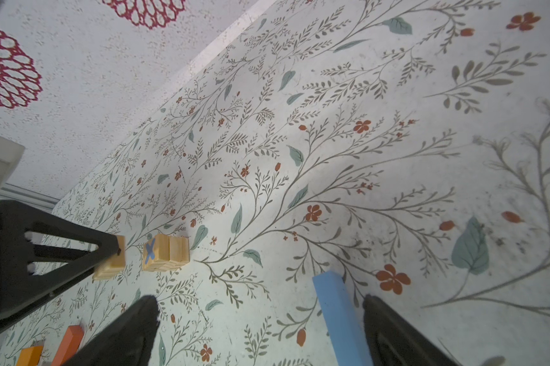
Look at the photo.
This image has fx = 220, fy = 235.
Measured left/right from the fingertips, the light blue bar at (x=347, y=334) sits 5 cm to the right.
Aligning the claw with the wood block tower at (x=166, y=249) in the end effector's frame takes 10 cm to the left and 8 cm down.
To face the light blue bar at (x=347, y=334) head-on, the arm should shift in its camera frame down.
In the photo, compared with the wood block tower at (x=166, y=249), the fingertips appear lower.
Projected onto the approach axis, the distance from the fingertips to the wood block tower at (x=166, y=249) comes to 13 cm.
